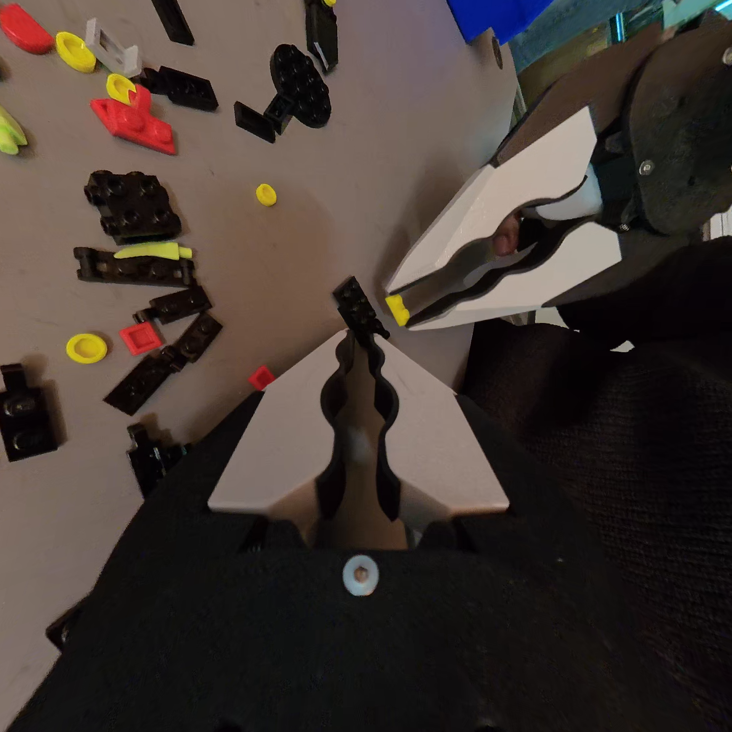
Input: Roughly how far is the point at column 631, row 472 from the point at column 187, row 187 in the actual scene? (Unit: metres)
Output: 0.256 metres
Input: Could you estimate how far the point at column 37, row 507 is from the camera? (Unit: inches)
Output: 2.9 inches
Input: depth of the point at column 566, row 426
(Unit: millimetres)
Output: 205 millimetres
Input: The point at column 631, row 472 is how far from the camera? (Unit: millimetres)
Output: 176 millimetres
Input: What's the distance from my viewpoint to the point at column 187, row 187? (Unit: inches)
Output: 4.1 inches
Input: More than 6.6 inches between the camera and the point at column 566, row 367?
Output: Yes
